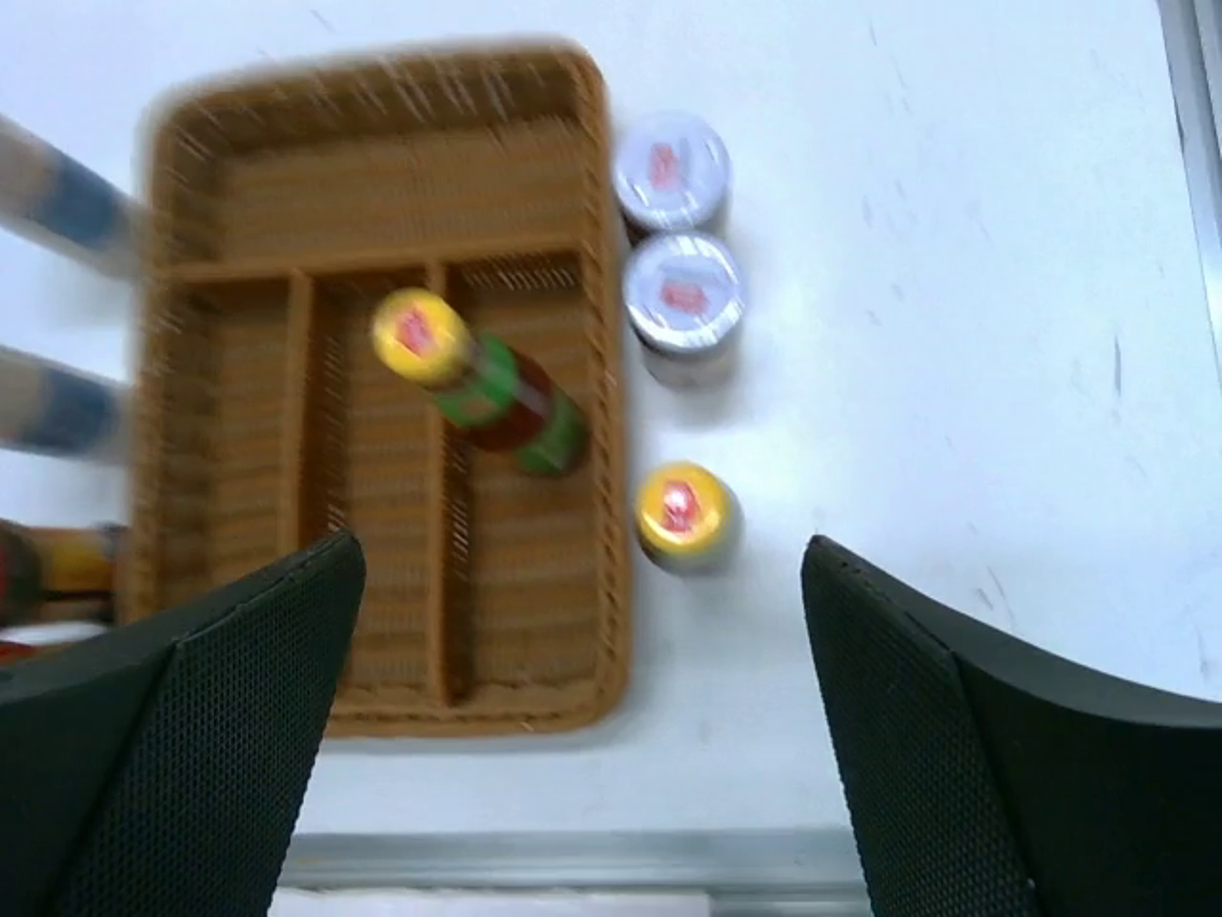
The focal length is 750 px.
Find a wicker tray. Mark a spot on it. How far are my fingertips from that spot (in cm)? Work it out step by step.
Where the fingertips would meet: pixel (579, 553), depth ≈ 14.9 cm
Wicker tray: pixel (312, 191), depth ≈ 50.1 cm
Ahead = object depth − fingertip depth = 50.1 − 14.9 = 35.2 cm
Right of the fingertips ≈ -19.6 cm
Down from the fingertips ≈ -20.4 cm
Straight-line distance = √(ahead² + right² + down²) = √(35.2² + (-19.6)² + (-20.4)²) = 45.2 cm
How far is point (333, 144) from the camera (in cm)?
50.3
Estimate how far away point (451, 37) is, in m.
0.510
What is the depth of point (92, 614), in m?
0.433
